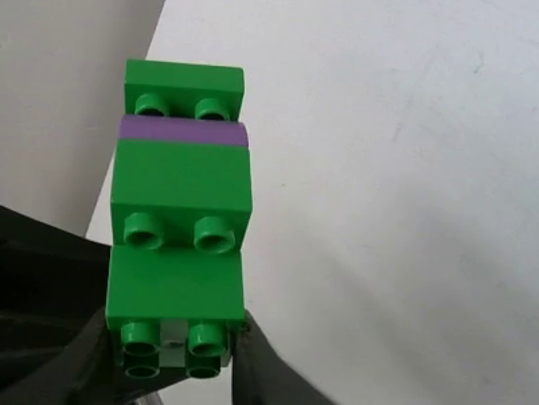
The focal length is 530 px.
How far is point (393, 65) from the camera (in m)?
0.35
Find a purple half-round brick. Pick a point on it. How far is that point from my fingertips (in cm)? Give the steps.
Where the fingertips would meet: pixel (179, 321), depth ≈ 14.9 cm
Purple half-round brick: pixel (137, 127), depth ≈ 13.4 cm
Forward = object depth - fingertip depth = 13.4 - 14.9 = -1.5 cm
Right of the fingertips ≈ -1.0 cm
Down from the fingertips ≈ -5.1 cm
Total distance = √(forward² + right² + down²) = √((-1.5)² + (-1.0)² + (-5.1)²) = 5.4 cm
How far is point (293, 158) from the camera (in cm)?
42.9
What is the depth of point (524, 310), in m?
0.28
